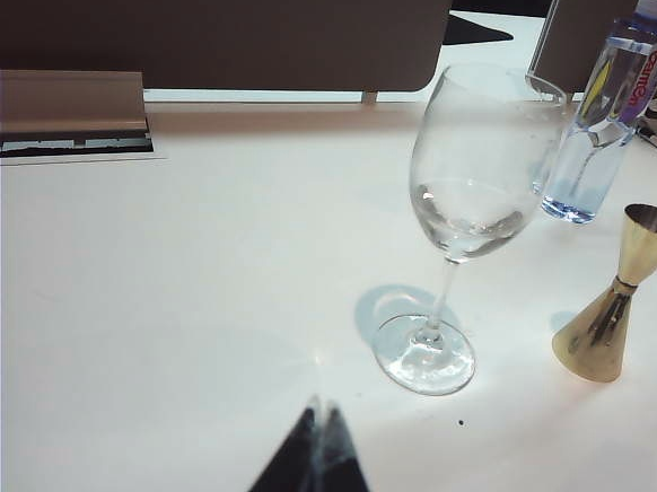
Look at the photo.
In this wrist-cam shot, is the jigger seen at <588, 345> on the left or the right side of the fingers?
Right.

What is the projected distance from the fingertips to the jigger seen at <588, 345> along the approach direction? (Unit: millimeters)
220 millimeters.

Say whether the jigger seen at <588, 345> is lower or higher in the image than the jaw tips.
Higher.

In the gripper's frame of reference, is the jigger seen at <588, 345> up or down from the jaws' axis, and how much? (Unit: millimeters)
Down 180 millimeters.

